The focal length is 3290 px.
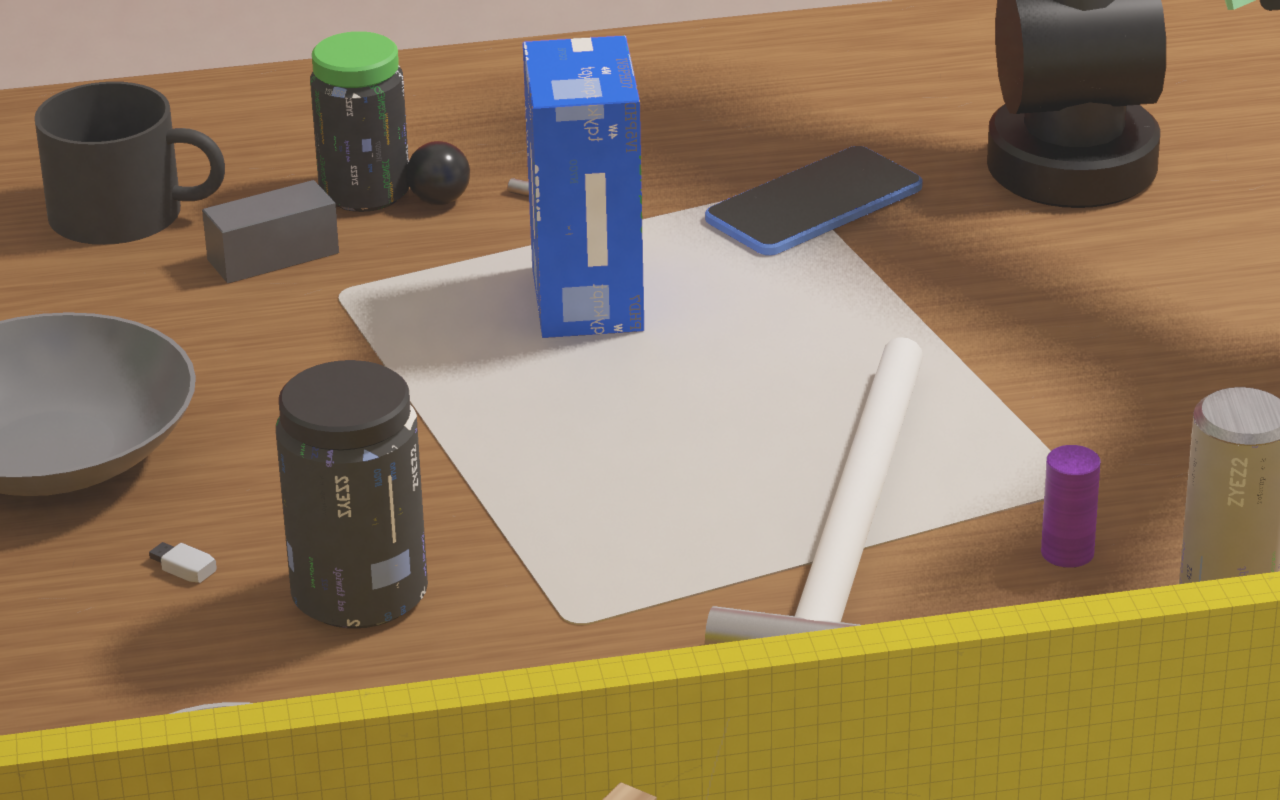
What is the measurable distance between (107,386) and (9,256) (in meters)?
0.202

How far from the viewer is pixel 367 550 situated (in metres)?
1.777

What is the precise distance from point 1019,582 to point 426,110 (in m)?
0.683

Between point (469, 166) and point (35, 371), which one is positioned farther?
point (469, 166)

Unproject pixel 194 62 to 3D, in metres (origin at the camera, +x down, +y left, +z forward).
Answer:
(-0.424, 0.559, 4.126)

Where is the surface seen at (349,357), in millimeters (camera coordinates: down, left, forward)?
(-26, 181, 2050)

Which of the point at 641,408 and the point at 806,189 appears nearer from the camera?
the point at 641,408

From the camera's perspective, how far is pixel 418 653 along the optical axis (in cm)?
179.1

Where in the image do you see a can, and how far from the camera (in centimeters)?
(1233,487), 173.0 centimeters

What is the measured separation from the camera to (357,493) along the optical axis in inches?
69.15

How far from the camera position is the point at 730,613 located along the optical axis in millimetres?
1770

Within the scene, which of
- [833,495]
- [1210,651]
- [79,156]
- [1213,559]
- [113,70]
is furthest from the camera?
[113,70]

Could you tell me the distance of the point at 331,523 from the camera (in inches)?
69.57

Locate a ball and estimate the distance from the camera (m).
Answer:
[438,173], 2.183 m

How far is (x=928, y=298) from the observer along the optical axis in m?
2.096

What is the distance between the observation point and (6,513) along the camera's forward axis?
75.28 inches

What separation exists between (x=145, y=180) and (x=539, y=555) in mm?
462

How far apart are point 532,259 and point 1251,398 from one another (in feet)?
1.811

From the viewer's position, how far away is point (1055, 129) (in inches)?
86.11
